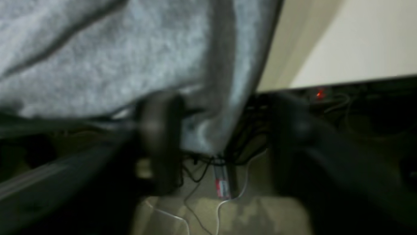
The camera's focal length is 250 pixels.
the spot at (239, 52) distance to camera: 110 mm.
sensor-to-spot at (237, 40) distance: 110 mm.
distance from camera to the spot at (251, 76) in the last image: 109 mm.
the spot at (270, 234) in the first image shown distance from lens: 971 mm.
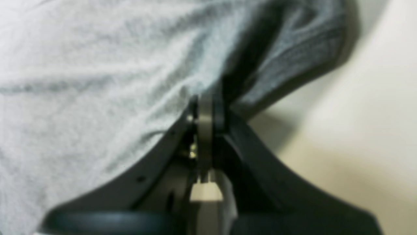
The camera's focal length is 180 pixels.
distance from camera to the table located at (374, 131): 101 mm.
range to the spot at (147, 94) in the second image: 143 mm.
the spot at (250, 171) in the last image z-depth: 63 mm.
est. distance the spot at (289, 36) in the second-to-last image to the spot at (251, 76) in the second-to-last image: 25 mm.
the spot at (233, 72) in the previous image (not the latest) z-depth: 113 mm.
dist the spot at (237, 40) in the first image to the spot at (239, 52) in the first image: 5 mm.
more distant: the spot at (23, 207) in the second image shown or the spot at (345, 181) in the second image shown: The spot at (23, 207) in the second image shown.
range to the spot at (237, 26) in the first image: 108 mm.
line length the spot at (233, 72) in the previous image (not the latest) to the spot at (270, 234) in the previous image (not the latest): 1016 mm.
